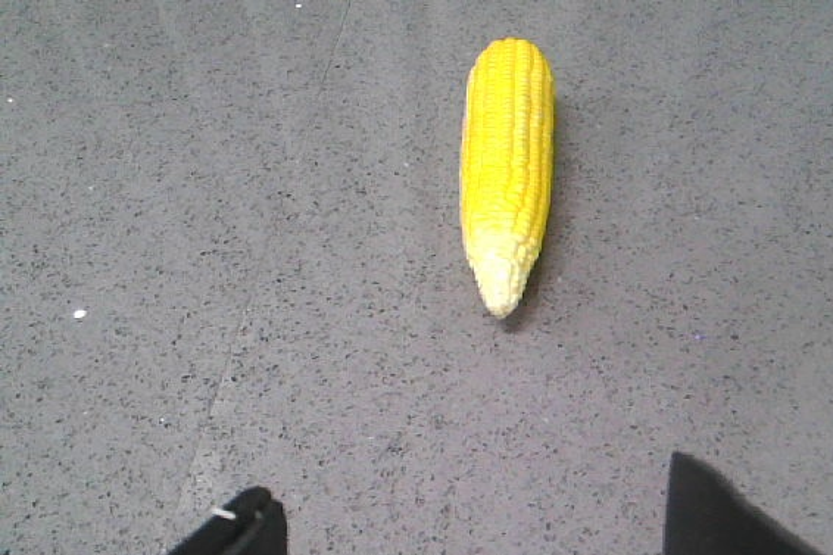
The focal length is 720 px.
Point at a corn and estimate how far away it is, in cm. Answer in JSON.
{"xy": [508, 109], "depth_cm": 37.5}
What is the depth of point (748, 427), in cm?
31.4
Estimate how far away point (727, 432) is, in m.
0.313
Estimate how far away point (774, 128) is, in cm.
43.8
